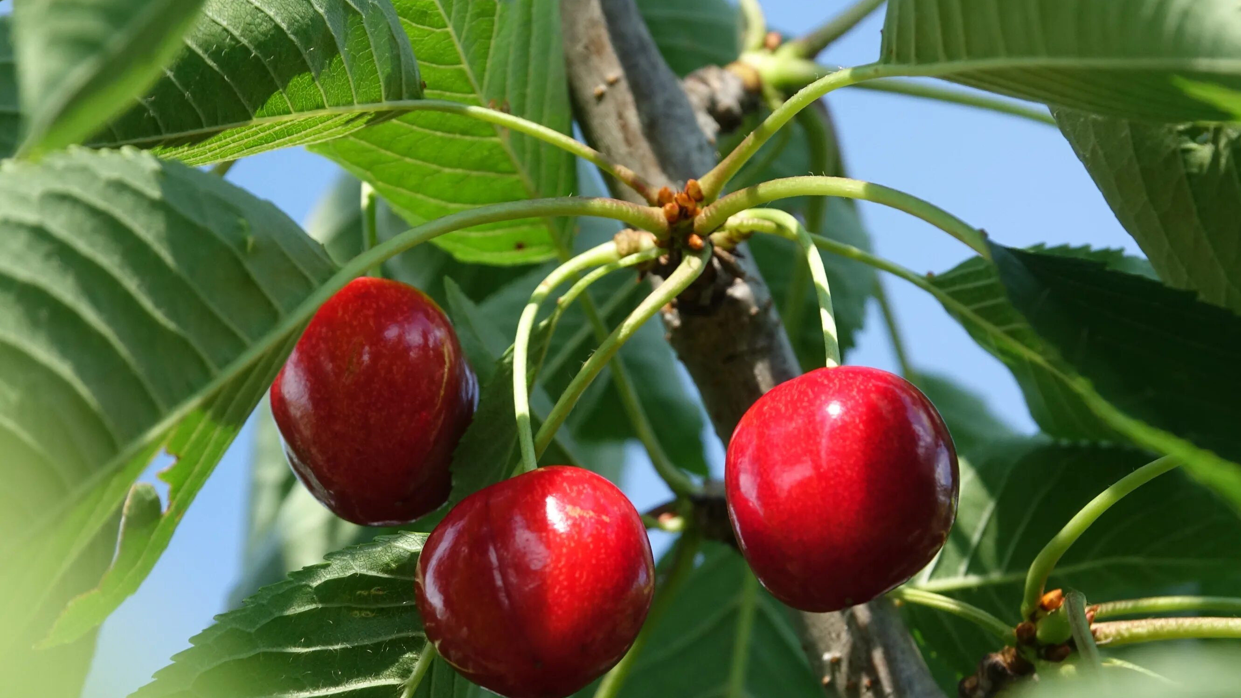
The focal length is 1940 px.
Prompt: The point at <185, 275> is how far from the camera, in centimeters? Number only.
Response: 16.9

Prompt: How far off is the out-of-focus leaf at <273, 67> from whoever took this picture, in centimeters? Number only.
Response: 19.1

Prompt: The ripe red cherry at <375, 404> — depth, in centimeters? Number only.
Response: 19.2

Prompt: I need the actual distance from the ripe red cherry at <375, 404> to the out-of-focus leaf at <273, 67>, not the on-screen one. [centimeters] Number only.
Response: 3.4

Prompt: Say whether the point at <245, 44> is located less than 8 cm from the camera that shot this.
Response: no

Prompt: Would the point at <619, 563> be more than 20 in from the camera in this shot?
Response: no

